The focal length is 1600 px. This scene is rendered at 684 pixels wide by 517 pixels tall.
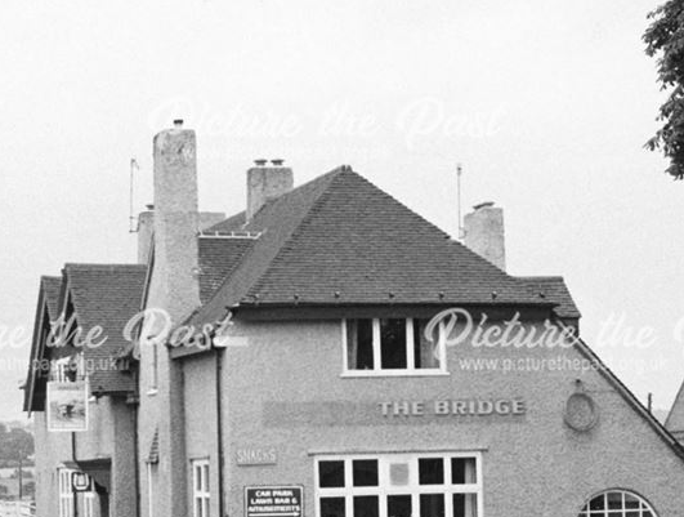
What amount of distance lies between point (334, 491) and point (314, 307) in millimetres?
3305

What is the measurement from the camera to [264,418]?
28.5 meters

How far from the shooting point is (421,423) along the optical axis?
29037 millimetres

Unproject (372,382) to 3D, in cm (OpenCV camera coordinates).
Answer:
(56, 223, 2890)

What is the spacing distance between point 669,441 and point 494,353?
3956mm

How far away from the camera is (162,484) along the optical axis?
3275 cm

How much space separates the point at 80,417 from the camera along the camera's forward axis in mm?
35478

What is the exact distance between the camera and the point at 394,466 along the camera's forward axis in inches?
1137

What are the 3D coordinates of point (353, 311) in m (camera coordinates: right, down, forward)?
(0.21, 0.95, 28.85)

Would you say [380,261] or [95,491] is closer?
[380,261]

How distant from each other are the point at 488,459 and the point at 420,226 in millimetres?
4868

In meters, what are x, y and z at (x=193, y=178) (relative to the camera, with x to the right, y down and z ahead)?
(-3.00, -1.61, 32.57)

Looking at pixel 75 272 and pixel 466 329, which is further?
pixel 75 272

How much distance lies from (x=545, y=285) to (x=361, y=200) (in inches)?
280

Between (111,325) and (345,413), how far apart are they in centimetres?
1182

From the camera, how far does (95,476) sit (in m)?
38.1

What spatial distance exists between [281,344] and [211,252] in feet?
20.5

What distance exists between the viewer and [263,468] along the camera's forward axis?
28289mm

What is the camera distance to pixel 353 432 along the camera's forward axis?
28.7m

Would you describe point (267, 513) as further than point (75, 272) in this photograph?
No

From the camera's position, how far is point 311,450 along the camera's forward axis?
93.2 ft
